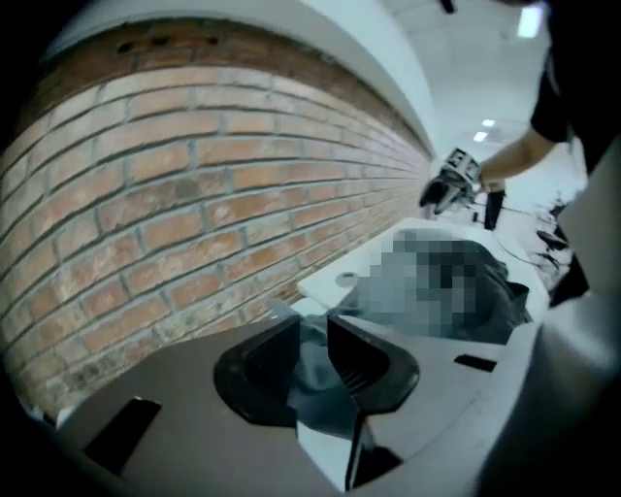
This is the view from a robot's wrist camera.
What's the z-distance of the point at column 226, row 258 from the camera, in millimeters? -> about 272 mm
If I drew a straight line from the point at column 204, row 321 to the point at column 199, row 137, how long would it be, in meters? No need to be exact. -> about 0.36 m
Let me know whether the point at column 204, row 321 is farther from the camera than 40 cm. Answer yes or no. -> no
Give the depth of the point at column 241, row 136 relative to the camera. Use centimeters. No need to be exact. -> about 23 cm
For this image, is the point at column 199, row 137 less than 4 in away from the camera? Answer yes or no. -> no
